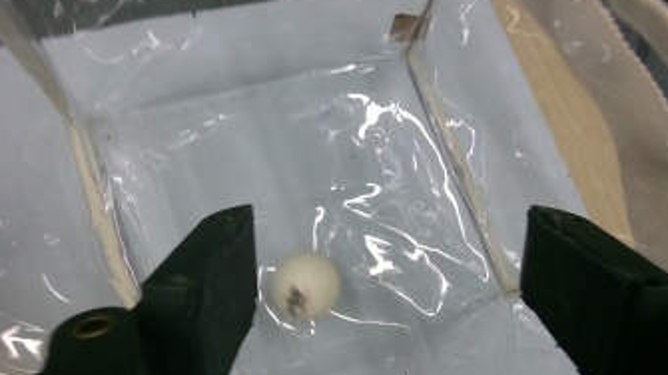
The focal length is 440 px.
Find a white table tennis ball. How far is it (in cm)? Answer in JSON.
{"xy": [306, 278], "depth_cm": 28.7}
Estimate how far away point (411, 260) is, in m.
0.305
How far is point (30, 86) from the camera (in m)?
0.281
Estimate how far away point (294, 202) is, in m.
0.299
